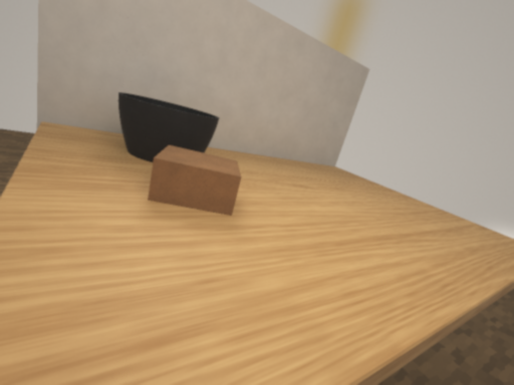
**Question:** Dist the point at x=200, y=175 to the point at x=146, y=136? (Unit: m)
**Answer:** 0.247

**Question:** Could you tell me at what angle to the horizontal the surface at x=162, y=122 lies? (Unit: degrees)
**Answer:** 81

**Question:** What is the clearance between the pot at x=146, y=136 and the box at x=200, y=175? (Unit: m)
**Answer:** 0.083

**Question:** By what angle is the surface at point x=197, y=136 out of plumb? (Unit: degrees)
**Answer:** 12

